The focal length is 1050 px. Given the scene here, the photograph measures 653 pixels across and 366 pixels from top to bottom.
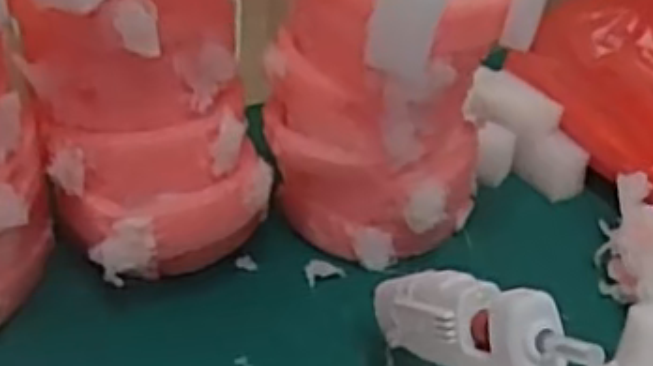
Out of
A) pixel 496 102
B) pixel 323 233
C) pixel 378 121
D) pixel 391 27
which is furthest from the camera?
pixel 496 102

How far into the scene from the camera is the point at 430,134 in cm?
52.3

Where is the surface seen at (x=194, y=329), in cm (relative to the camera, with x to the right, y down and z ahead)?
(-6.3, 7.0, 51.2)

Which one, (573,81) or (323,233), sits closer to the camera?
(323,233)

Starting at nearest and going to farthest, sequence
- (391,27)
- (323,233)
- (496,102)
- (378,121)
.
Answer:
(391,27)
(378,121)
(323,233)
(496,102)

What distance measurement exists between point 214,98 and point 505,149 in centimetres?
18.4

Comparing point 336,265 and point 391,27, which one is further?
point 336,265

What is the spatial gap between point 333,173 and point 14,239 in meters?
0.15

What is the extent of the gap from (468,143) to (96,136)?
191mm

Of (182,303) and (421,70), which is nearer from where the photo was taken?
(421,70)

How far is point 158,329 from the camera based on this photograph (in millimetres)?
513

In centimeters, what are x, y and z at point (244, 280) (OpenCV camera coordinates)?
(-4.1, 5.0, 54.3)

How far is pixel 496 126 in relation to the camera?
60.9cm

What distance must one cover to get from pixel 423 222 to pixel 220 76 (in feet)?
0.41

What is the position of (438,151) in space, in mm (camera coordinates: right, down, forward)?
(57, -16, 535)

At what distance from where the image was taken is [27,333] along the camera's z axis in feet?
1.66

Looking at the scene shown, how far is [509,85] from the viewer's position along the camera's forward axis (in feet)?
2.02

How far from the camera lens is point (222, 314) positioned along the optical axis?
0.52 meters

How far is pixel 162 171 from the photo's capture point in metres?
0.50

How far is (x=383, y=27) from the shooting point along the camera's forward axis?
449 millimetres

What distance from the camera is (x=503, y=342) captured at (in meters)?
0.36

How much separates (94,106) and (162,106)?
0.03 m

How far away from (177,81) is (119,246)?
0.08 meters
